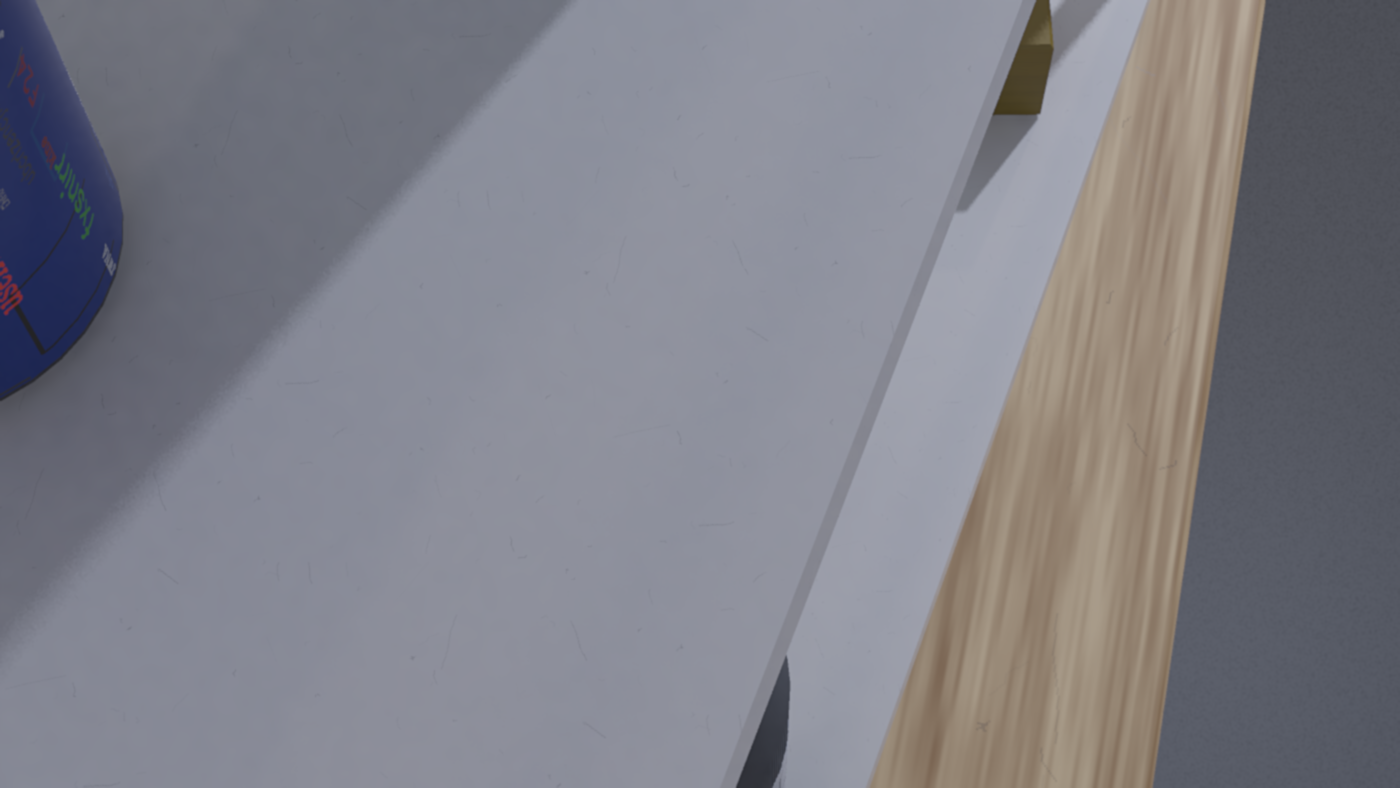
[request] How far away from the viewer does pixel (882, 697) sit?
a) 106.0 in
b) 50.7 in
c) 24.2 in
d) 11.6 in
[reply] c) 24.2 in
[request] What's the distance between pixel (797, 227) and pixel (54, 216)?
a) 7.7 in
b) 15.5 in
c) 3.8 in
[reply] c) 3.8 in
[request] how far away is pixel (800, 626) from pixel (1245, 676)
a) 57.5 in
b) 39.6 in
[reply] b) 39.6 in
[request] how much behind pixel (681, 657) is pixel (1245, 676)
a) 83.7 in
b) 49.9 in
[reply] b) 49.9 in
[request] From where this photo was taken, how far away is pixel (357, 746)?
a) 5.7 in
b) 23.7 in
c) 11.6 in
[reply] c) 11.6 in
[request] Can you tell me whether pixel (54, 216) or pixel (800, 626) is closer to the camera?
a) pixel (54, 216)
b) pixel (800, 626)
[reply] a) pixel (54, 216)
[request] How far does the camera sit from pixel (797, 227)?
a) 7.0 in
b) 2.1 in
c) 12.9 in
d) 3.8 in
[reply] c) 12.9 in
